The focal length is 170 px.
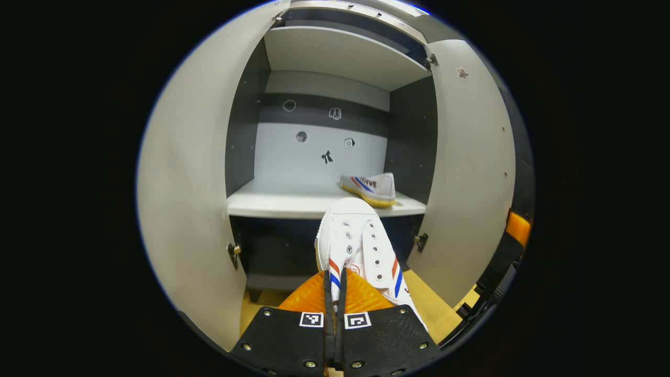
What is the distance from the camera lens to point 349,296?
0.085 m

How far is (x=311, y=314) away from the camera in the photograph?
6.2cm

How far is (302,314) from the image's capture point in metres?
0.061

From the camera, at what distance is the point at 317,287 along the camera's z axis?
93 mm

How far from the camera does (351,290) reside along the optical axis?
90 mm

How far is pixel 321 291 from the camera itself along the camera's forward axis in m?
0.089

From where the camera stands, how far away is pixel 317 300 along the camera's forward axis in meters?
0.081

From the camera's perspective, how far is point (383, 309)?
0.064 metres

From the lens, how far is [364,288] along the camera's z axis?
0.092 meters
